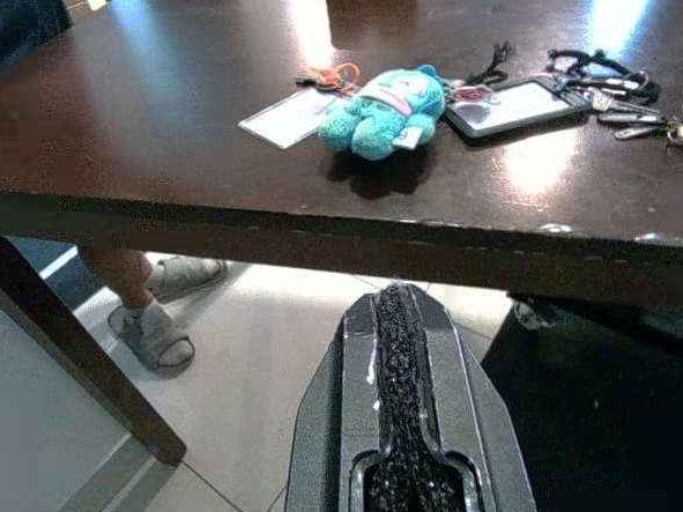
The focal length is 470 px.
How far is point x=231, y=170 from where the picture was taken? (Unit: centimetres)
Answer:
approximately 35.0 cm
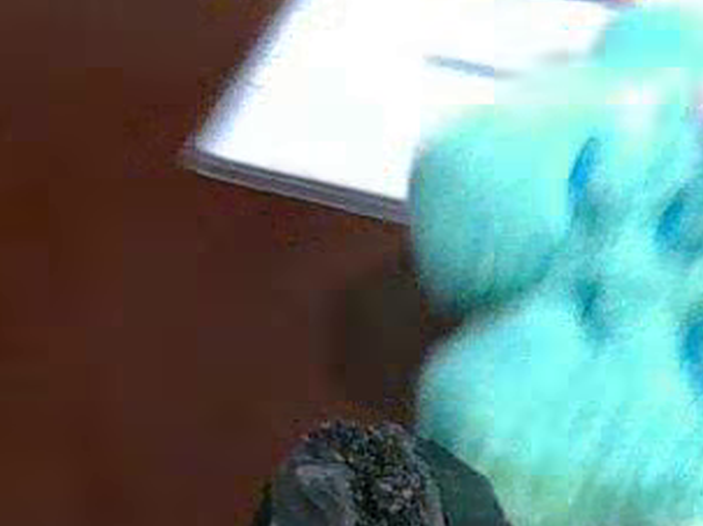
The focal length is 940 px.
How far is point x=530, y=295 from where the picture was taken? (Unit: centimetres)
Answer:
approximately 11.4 cm
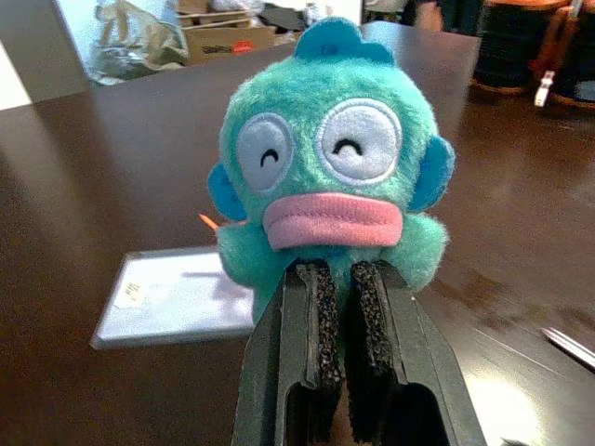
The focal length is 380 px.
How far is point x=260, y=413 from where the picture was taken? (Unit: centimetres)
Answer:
approximately 6.0 cm
